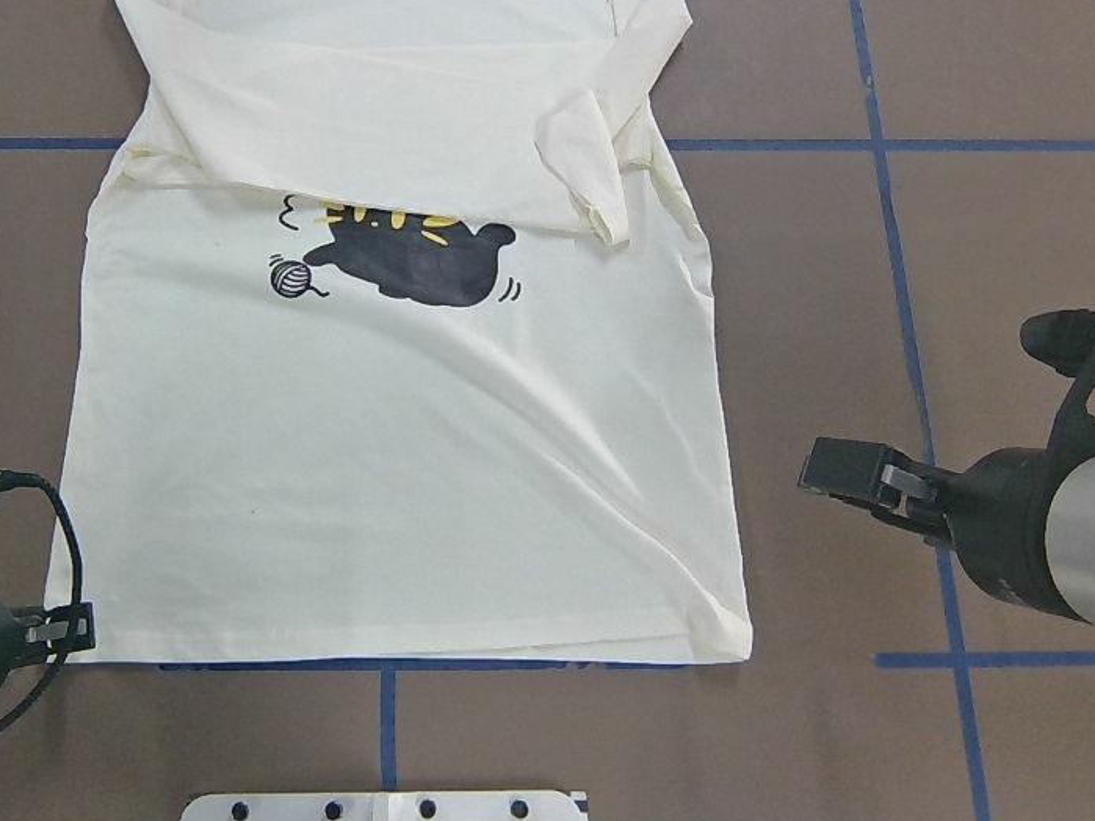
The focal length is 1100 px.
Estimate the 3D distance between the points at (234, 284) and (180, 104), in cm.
15.4
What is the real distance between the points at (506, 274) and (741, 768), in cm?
38.2
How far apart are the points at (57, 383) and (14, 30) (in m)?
0.32
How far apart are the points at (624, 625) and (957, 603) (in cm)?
23.9
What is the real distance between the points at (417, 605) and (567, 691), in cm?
11.8
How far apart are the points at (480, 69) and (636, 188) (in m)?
0.17
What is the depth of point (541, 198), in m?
0.87
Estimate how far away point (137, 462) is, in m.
0.80
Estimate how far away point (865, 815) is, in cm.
72.7
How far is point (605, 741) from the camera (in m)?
0.74
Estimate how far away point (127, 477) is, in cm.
79.6
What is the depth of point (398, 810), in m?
0.71
